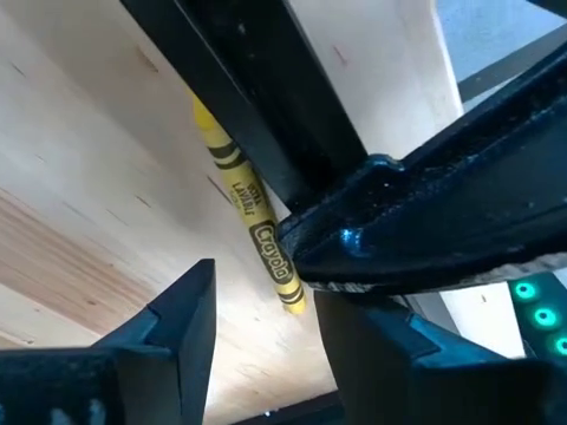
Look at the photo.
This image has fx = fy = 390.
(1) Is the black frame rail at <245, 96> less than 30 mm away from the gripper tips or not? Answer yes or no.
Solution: No.
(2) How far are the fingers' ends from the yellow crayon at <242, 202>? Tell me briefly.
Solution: About 25 mm from the yellow crayon at <242, 202>.
